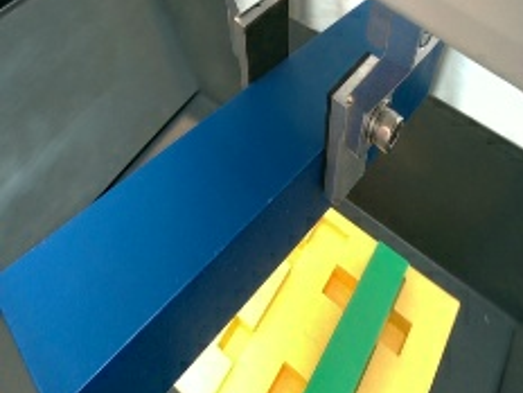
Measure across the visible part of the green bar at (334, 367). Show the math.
Actual span ≈ 3.7 cm
Edges: (320, 361), (359, 378)
Span in the image = √((359 − 320)² + (378 − 361)²) = 43 px
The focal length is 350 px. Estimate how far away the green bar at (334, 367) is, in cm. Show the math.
Depth = focal length × actual span ÷ span in the image = 350 × 3.7 ÷ 43 = 30.1 cm
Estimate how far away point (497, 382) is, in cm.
40.0
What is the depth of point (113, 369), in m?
0.091
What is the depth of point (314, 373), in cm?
32.6
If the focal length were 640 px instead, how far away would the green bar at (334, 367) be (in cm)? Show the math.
Depth = focal length × actual span ÷ span in the image = 640 × 3.7 ÷ 43 = 55.1 cm
